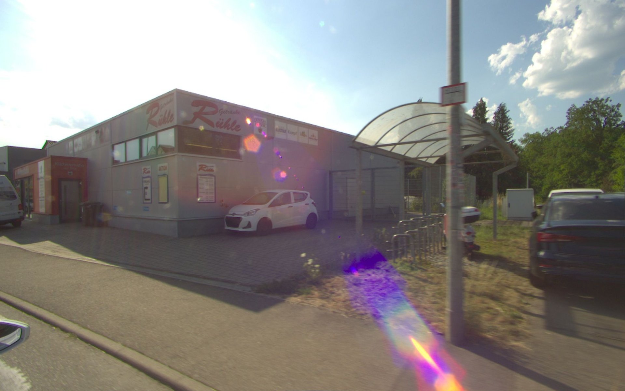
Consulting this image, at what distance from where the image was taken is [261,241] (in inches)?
375

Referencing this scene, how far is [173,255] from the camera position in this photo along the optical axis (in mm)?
7996

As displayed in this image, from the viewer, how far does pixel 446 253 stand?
786cm

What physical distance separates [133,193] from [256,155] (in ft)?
16.9

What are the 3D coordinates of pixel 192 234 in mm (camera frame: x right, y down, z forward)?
(-4061, 1082, 10800)

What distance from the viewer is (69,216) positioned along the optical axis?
15.9 m

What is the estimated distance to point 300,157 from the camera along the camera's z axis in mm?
15131

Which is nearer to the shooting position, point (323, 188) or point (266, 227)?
point (266, 227)

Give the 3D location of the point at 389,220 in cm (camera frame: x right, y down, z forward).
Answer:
(390, 93, 1628)

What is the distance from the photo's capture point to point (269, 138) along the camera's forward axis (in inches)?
533

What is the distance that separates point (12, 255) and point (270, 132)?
9141mm

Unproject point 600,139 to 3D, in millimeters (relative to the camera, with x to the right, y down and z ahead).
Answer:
(53470, -11012, 59531)

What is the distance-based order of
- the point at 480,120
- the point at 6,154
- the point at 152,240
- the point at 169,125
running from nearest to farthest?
the point at 480,120
the point at 152,240
the point at 169,125
the point at 6,154

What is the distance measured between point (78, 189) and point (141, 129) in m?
6.89

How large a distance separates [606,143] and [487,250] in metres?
65.9

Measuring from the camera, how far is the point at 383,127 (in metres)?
6.89

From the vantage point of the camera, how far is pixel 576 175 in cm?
6648

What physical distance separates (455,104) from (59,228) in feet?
53.0

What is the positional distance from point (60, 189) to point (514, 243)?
19197 millimetres

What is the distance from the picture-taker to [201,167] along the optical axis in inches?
439

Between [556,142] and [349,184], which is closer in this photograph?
[349,184]

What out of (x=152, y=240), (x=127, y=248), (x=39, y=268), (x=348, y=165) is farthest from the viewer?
(x=348, y=165)

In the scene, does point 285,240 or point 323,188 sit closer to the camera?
point 285,240
